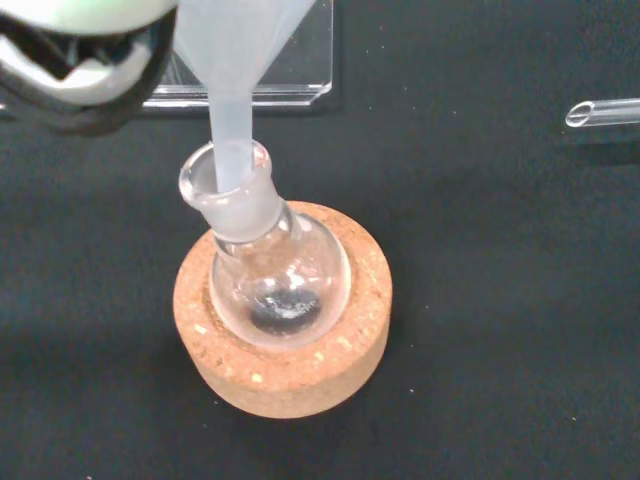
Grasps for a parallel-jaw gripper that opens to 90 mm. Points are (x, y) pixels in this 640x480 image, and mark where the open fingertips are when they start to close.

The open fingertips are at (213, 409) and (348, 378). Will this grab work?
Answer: No

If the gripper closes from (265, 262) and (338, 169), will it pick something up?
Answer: No

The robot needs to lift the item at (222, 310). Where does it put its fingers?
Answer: [[136, 289], [358, 139]]

